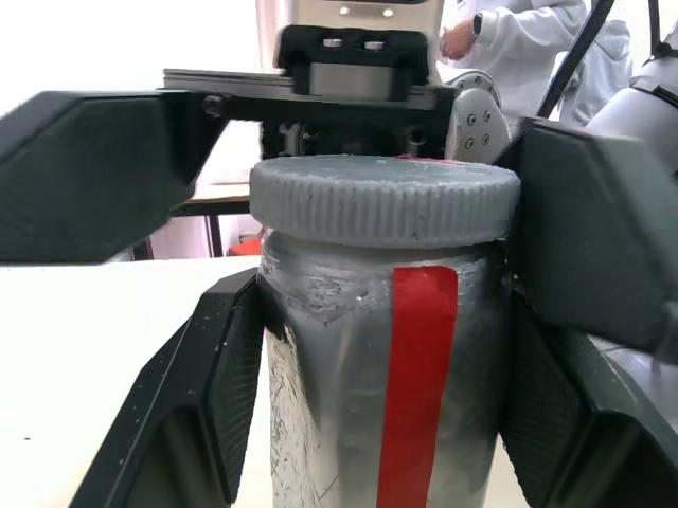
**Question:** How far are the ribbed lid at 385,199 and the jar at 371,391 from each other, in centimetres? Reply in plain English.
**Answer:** About 3.2 cm, straight-line.

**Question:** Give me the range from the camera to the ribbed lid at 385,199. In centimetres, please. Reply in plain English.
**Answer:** Its depth is about 6.1 cm.

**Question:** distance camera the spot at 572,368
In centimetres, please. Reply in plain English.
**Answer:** Estimated at 6.2 cm.

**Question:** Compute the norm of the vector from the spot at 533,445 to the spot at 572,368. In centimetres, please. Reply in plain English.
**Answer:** Approximately 1.7 cm.

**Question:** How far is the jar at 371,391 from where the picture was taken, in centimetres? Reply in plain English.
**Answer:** Estimated at 7.0 cm.

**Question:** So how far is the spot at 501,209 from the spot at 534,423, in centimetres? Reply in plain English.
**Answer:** ~3.7 cm

